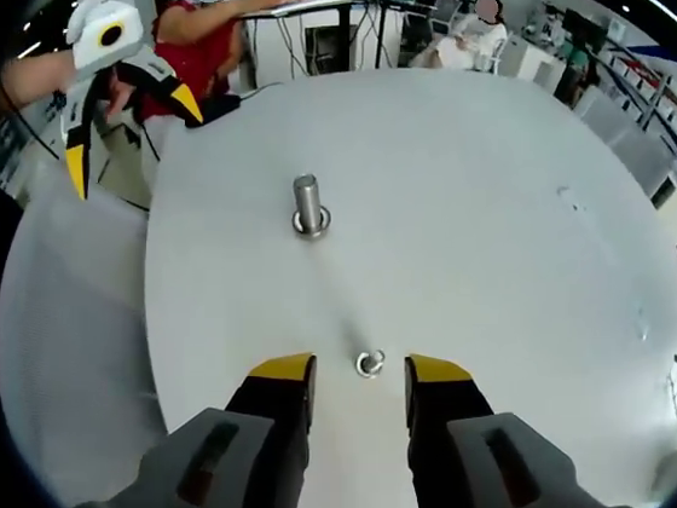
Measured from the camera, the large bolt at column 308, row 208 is 211 millimeters away.
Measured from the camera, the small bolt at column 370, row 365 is 182 millimeters away.
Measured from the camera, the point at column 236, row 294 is 221 millimeters away.
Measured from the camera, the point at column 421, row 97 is 408 millimeters away.
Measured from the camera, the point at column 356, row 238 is 248 millimeters away.
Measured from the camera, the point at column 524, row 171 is 308 millimeters away.
